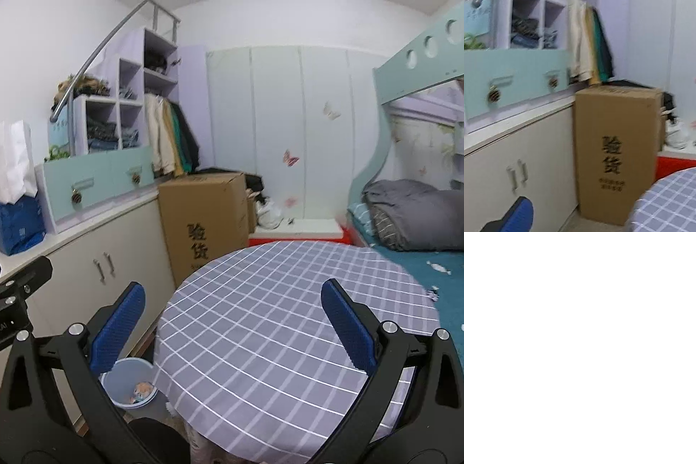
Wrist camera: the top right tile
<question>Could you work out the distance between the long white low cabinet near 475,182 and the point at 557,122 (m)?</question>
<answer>Around 0.565 meters, point to point.</answer>
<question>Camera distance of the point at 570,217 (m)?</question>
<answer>Approximately 1.374 meters.</answer>
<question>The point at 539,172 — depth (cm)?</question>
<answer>101.1 centimeters from the camera.</answer>
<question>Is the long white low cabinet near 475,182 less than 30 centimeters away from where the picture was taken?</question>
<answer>no</answer>
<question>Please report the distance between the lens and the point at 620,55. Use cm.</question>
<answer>171.1 centimeters or so.</answer>
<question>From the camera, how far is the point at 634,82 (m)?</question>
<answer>1.777 meters or so.</answer>
